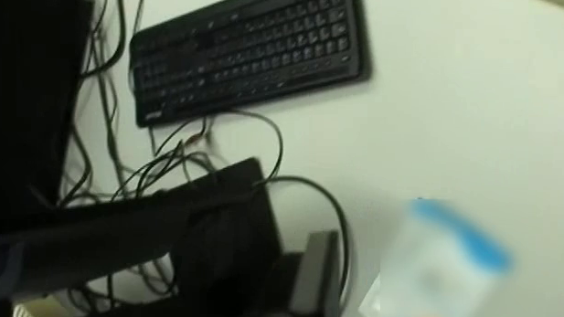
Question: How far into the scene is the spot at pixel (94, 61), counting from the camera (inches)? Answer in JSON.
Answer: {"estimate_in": 40.4}

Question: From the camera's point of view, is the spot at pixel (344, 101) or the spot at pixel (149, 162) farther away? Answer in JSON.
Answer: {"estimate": "spot at pixel (149, 162)"}

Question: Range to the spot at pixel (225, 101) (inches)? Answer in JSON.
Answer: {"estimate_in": 33.2}

